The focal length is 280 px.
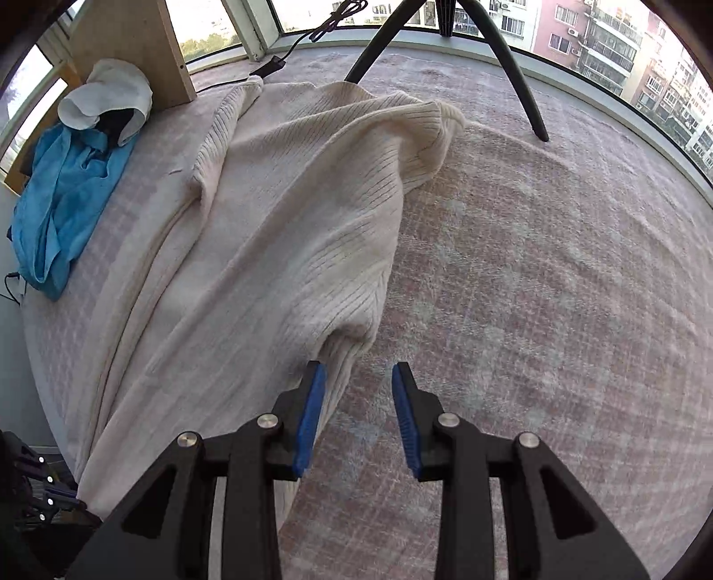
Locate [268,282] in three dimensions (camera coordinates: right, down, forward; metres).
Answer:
(-0.054, -0.009, 0.161)

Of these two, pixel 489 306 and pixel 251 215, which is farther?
pixel 251 215

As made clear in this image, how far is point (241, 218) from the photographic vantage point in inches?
7.39

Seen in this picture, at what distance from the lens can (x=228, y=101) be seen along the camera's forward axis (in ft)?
0.680

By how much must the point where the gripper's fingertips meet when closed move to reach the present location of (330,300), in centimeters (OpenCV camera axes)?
(-1.4, -3.5, 0.0)

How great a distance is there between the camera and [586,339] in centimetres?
12.7

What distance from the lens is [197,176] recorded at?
0.178 metres

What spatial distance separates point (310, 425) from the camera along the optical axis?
3.29 inches

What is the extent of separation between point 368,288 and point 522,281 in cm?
9.7

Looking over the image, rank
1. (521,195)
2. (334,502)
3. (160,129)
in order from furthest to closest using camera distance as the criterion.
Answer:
(160,129) → (521,195) → (334,502)

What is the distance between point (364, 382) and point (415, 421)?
67 millimetres

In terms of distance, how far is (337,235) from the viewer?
140 millimetres

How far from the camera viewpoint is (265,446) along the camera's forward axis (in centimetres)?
6.9

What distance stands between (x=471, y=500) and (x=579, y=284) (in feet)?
0.528

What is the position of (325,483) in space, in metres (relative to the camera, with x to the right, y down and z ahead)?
(-0.019, 0.108, 0.131)

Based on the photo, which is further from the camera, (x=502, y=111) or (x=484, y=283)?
(x=502, y=111)

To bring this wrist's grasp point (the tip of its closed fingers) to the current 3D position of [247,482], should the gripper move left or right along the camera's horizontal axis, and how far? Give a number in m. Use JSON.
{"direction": "left", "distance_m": 0.029}

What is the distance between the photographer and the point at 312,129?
18.5 cm

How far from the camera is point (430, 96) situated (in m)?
0.205

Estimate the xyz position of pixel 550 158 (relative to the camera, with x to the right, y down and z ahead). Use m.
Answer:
(0.163, -0.118, 0.167)

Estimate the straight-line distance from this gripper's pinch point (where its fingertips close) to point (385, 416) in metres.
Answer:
0.032

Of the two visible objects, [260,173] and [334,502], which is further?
[260,173]

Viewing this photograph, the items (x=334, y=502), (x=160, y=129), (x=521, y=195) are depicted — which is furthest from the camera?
(x=160, y=129)

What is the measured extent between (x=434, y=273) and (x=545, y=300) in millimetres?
74

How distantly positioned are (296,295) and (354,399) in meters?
0.065

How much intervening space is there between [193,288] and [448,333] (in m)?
0.178

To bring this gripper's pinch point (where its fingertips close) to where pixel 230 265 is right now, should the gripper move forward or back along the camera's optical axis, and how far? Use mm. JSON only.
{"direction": "forward", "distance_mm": 38}
